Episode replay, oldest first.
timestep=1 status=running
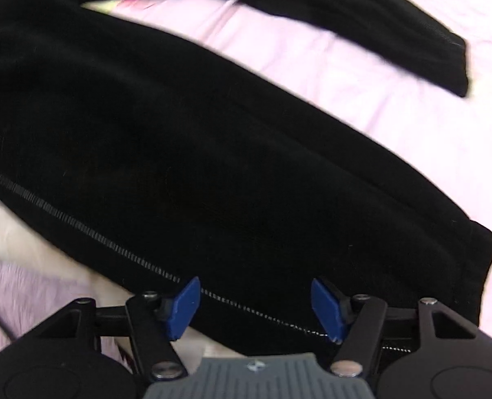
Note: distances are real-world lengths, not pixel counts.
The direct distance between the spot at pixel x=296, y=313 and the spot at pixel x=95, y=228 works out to 14.4 centimeters.
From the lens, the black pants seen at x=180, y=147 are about 20.8 centimeters away.
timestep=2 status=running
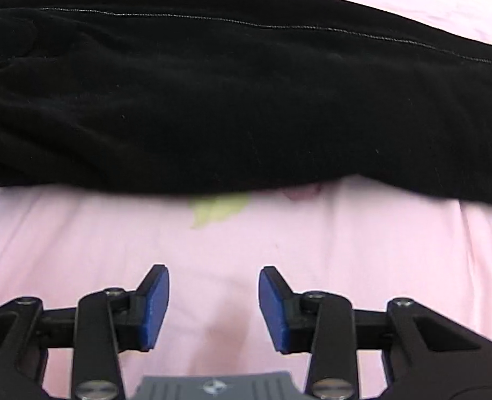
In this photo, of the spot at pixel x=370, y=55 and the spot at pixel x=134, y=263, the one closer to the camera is the spot at pixel x=134, y=263.
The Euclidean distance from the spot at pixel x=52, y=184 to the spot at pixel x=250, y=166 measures 12.3 centimeters.
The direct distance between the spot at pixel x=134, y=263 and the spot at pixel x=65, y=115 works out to 11.0 centimeters.
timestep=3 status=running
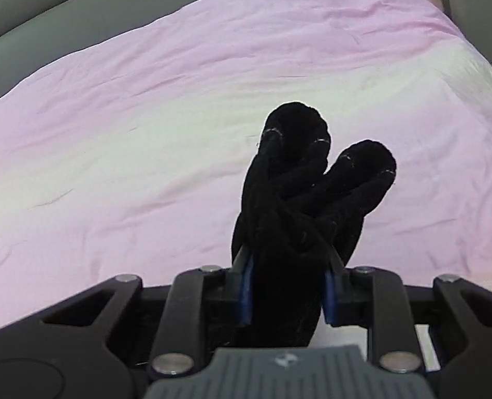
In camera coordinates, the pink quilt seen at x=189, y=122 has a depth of 66.4 centimeters.
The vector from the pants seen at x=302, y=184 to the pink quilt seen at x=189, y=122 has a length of 55.3 centimeters.
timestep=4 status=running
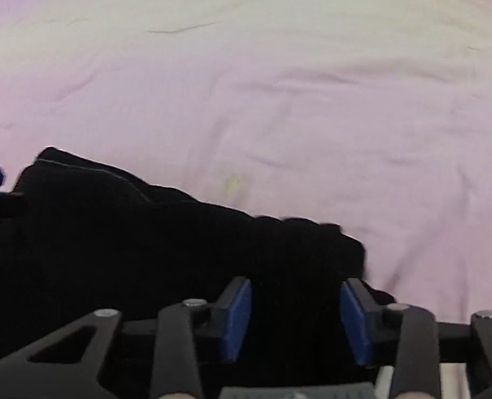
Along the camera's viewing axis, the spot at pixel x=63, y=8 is 66.7 centimeters out.
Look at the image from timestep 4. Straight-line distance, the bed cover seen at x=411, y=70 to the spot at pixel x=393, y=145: 10.8 centimeters.
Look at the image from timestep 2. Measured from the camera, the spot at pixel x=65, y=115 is 23.2 centimeters away.
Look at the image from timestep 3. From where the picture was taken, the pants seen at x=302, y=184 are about 14.0 centimeters away.
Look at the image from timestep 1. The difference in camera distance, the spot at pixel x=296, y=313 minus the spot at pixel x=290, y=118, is -4.6 centimeters.
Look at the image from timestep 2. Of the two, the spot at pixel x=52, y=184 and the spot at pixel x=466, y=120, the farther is the spot at pixel x=466, y=120.
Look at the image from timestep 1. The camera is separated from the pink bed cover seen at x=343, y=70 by 26.6 centimeters.
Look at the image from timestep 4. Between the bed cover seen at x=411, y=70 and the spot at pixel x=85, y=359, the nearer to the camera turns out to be the spot at pixel x=85, y=359.
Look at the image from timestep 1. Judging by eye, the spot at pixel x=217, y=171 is 20.3 centimeters from the camera.
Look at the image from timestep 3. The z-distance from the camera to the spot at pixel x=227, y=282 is 10.2 centimeters.
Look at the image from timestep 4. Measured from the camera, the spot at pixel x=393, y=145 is 34.1 centimeters away.
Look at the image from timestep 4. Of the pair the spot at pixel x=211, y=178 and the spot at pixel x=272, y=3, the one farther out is the spot at pixel x=272, y=3.
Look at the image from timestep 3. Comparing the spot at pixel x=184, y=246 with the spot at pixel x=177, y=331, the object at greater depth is the spot at pixel x=184, y=246.
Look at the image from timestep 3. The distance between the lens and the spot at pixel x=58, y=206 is 65.1 centimeters.
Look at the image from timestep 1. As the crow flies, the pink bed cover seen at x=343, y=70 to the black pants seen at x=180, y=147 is 17.5 centimeters.
